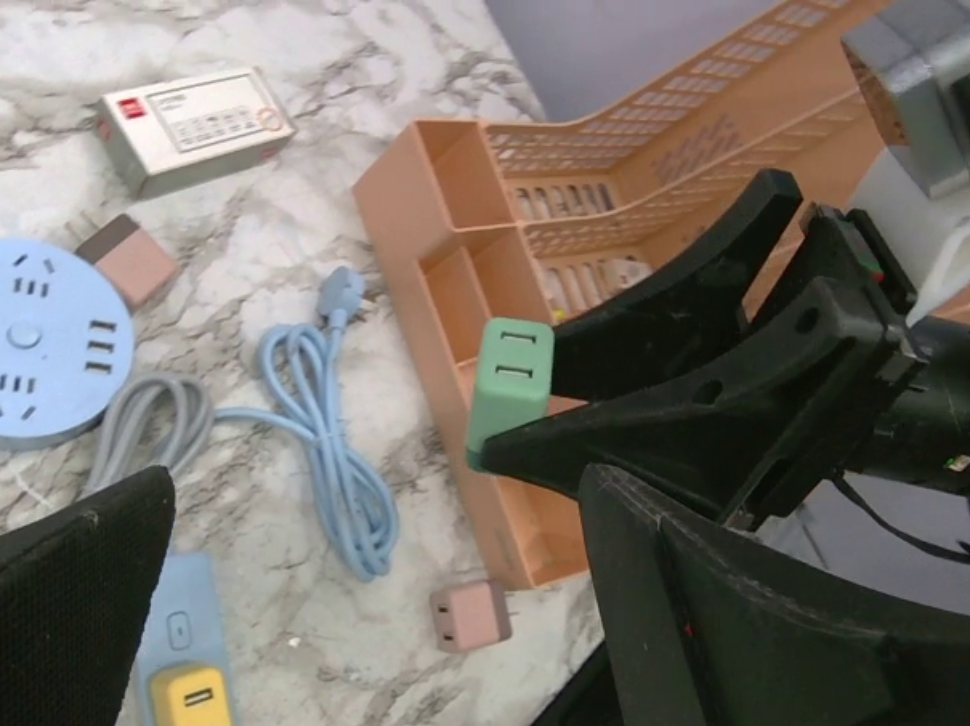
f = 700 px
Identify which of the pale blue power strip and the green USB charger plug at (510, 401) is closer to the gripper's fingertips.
the green USB charger plug

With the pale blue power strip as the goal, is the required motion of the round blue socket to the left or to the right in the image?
right

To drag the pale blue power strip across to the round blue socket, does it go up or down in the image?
up

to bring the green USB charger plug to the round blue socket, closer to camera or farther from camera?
farther

